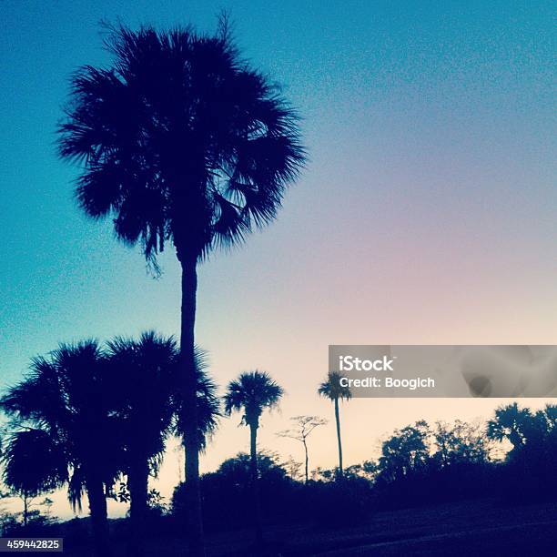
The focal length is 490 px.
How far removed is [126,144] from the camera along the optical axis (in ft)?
33.6

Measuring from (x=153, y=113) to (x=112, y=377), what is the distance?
29.1 ft

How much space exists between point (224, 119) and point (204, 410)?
26.1 feet

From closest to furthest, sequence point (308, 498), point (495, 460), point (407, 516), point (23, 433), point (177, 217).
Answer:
point (177, 217), point (23, 433), point (407, 516), point (308, 498), point (495, 460)

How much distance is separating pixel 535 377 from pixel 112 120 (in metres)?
37.7

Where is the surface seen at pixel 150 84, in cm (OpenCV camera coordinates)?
(-265, -402, 1005)

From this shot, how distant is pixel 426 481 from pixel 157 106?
51.4 meters

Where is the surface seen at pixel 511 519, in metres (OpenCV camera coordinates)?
(10.15, 10.47, 21.11)

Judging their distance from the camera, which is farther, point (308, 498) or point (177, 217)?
point (308, 498)

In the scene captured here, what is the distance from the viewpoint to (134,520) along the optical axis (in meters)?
14.5

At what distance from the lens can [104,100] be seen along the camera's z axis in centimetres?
1012

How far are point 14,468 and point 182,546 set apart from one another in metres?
29.9

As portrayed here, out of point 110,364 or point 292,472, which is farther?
point 292,472

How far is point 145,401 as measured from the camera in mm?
14852

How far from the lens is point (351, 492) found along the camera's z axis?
35.9m

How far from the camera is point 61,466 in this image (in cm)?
1473

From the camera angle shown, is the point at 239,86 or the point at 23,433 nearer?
the point at 239,86

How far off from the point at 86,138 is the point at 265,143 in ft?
12.5

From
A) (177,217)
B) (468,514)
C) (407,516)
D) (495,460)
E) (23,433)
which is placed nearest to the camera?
(177,217)

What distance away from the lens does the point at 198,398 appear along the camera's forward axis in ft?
45.7

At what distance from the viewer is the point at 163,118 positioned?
1022 centimetres

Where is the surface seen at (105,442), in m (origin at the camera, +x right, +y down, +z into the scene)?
(-5.37, 5.09, 15.02)

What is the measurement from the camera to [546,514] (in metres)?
20.6
